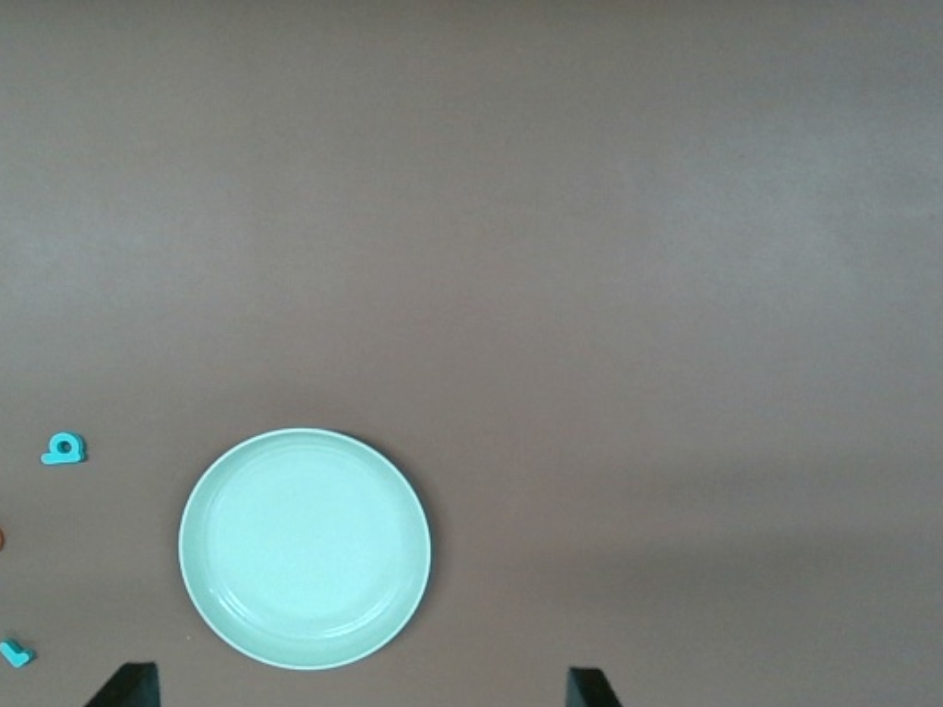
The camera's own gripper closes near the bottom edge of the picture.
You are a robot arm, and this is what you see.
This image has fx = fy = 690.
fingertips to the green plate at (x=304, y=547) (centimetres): 41.2
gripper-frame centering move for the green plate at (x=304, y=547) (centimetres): 7.6 to the left, 8.1 down
